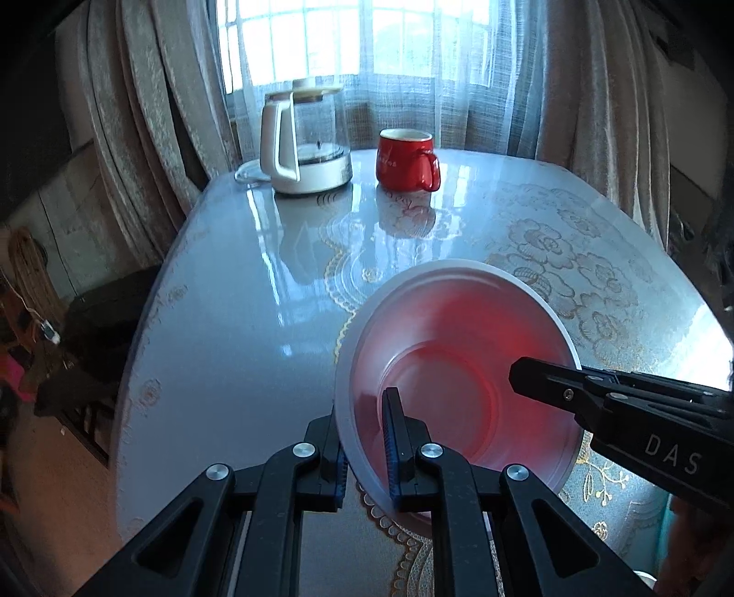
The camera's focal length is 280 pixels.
Q: What's the distance to pixel <497, 354> from the camera position (centimeters)? No need to be exact. Just the number.
A: 14
Q: I wonder if pixel <141, 224> is further away from the camera than pixel <376, 202>. (yes/no)
A: Yes
Q: Work out how much farther pixel <407, 362> lies from the camera than pixel <403, 288> does. In centimeters, please. No need to be exact. Just the number.
A: 2
Q: Where along the depth axis is pixel <479, 109>, counting from the camera (centimeters)? No need to be exact. Just the number.
A: 71
Q: What's the distance to pixel <175, 508> from the camera position (centimeters)? No need to be exact. Just the number.
A: 5
Q: How far from pixel <497, 354> is pixel <407, 362> (centimeters)? No need to be exact. Just the number.
A: 5
Q: I'm wondering how far pixel <403, 288> is from pixel <376, 202>. In centimeters, please. No need to be exact. Just the number.
A: 29
